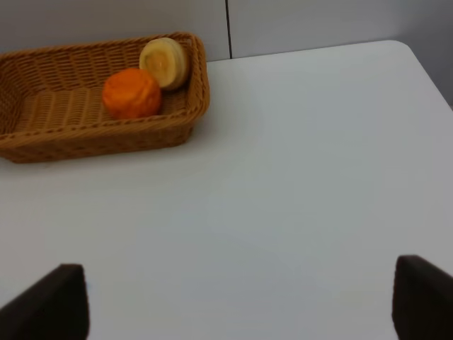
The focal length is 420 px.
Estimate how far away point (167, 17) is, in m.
0.617
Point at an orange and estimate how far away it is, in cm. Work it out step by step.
Location: (131, 92)
Endpoints: (102, 96), (160, 90)
Size in pixels = √((160 - 102)² + (96 - 90)²) = 58 px
Physical size ≈ 7.3 cm
Distance = focal length × physical size / size in pixels = 420 × 7.3 / 58 = 52.9 cm
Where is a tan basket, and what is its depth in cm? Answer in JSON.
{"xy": [54, 117], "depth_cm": 59.2}
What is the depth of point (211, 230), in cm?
45.2
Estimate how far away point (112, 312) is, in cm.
39.5
